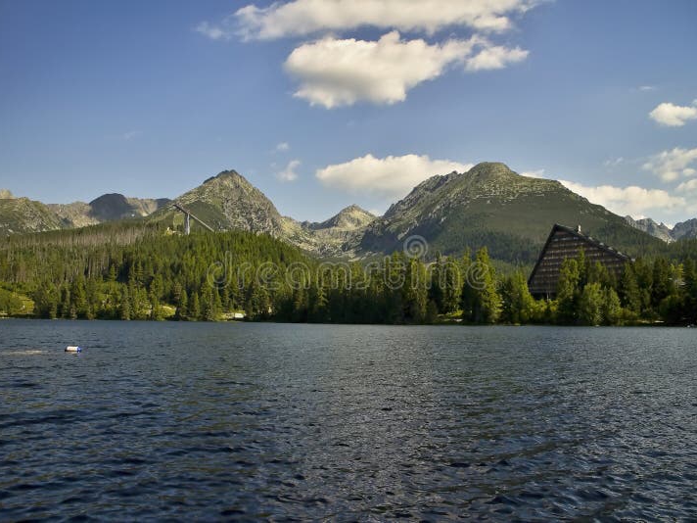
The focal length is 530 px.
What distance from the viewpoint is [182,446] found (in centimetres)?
2844

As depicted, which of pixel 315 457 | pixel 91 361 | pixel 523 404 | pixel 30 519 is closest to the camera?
pixel 30 519

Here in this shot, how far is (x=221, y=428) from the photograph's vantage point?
32.1 m

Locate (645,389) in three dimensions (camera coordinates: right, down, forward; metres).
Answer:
(26.77, 11.55, 47.06)

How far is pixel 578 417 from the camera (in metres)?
35.8

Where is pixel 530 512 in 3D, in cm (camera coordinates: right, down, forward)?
(687, 951, 1979)

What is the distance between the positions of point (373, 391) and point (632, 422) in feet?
66.4

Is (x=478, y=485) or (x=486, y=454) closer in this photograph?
(x=478, y=485)

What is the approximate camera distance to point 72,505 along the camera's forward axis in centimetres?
2008

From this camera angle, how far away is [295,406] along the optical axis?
3860 centimetres

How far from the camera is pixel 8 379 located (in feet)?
166

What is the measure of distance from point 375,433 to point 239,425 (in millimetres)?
8538

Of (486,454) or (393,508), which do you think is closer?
(393,508)

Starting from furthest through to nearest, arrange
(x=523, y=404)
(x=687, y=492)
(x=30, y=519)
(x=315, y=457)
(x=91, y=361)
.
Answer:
(x=91, y=361)
(x=523, y=404)
(x=315, y=457)
(x=687, y=492)
(x=30, y=519)

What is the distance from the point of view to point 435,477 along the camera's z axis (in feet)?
77.9

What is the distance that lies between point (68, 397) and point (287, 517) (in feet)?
100

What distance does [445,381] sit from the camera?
2033 inches

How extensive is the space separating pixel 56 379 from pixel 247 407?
965 inches

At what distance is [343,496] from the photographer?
69.9ft

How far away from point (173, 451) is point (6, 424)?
13.2m

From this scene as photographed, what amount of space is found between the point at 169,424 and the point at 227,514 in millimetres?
15399

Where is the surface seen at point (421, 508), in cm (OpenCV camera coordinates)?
(279, 947, 2007)
